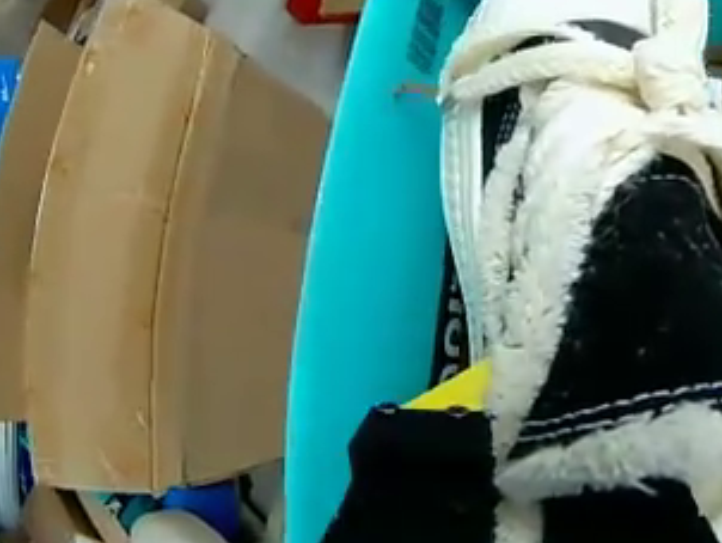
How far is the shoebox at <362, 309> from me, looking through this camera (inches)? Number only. 7.2
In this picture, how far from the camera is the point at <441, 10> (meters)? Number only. 0.198
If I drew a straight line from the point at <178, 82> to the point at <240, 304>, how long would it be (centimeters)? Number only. 24.6
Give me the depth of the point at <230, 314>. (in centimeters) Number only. 55.8
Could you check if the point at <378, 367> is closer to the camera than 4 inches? No.
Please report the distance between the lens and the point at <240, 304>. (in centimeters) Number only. 57.0
